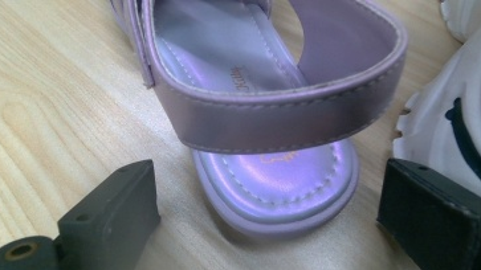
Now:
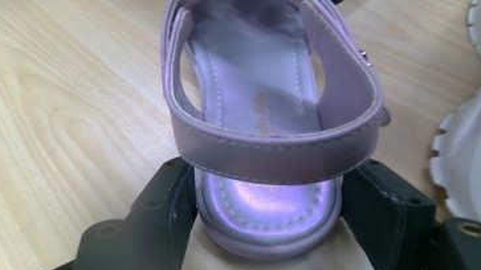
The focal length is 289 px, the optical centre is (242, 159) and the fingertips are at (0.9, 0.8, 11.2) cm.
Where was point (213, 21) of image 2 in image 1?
out of view
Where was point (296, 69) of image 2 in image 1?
[261, 36]
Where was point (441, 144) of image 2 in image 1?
[405, 124]
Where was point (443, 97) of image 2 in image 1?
[411, 75]
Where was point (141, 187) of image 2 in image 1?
[81, 177]
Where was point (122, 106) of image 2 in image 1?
[65, 88]
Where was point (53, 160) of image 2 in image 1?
out of view
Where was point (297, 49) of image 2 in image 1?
[255, 16]
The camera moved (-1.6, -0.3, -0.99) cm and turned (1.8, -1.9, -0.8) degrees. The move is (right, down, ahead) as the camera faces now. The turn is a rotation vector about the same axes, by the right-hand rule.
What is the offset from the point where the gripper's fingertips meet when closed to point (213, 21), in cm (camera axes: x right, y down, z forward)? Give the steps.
Same point in image 1: out of view, so can't triangulate
Depth by eye ~ 12.6 cm
Right of the camera = (x - centre x) * depth / focal length = (213 - 242) * 12.6 / 289 = -1.3 cm
Down from the camera = (y - centre y) * depth / focal length = (21 - 159) * 12.6 / 289 = -6.0 cm
From the fingertips = (right, down, depth) - fingertips = (-1.3, -6.0, 12.6) - (0.9, 0.8, 11.2) = (-2.2, -6.8, 1.4) cm
Between the fingers? no
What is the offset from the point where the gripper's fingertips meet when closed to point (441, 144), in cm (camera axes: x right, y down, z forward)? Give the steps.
Same point in image 1: (405, 124)
Lens distortion: small
With the camera's turn undone = (405, 124) rotated by (-1.8, 1.9, 0.8) degrees = (418, 135)
Parallax in x = 418 - 441 = -23 px
Pixels from centre = 418 - 242 = 176 px
Depth = (focal length * move right - pixels from centre * move ahead) / parallax = (289 * (-1.6) - 176 * (-0.99)) / (-23) = (-462.4 - (-174.24)) / (-23) = -288.16 / (-23) = 12.5 cm
Right of the camera = (x - centre x) * depth / focal length = (441 - 242) * 12.5 / 289 = 8.6 cm
Down from the camera = (y - centre y) * depth / focal length = (144 - 159) * 12.5 / 289 = -0.6 cm
From the fingertips = (right, down, depth) - fingertips = (8.6, -0.6, 12.5) - (0.9, 0.8, 11.2) = (7.7, -1.4, 1.3) cm
Between the fingers? no
